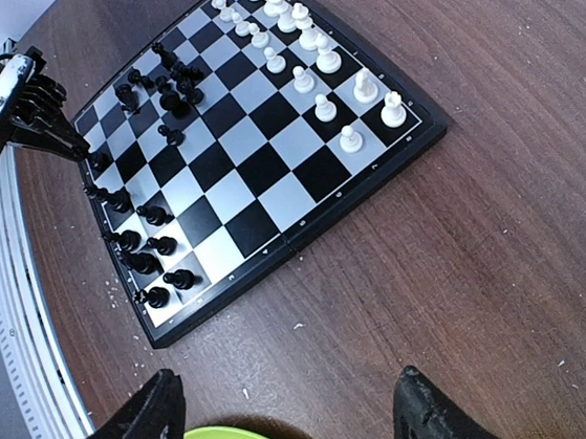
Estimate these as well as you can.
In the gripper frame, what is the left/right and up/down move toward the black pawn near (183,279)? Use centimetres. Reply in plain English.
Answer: The alignment correction needed for the black pawn near (183,279) in the gripper's own frame is 7.5 cm to the left and 7.2 cm down.
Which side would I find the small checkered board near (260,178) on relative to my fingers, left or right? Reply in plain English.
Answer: From the hand's current position, the small checkered board near (260,178) is to the left.
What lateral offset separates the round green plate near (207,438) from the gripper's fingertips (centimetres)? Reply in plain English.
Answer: The lateral move that lines the hand up with the round green plate near (207,438) is 5.9 cm to the left.
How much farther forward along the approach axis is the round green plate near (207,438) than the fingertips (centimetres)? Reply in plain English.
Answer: The gripper's remaining advance to be level with the round green plate near (207,438) is 7.2 cm.
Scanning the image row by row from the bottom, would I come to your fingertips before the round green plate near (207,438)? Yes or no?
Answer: No.
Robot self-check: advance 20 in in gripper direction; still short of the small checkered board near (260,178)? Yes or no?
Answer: No
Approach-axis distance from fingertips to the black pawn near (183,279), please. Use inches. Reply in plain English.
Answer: Measured along the approach axis, the fingertips are short of the black pawn near (183,279) by 5.8 in.
